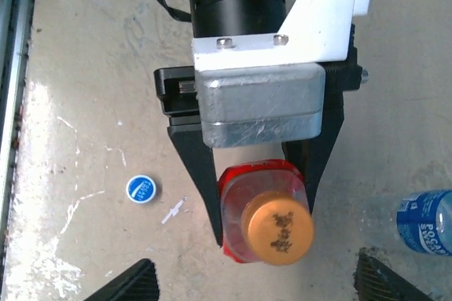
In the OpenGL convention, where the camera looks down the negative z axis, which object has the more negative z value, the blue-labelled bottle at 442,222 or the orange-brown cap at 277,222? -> The blue-labelled bottle.
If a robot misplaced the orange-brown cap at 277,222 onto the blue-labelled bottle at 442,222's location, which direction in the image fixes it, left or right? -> Left.
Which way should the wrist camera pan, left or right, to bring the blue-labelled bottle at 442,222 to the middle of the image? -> Right.
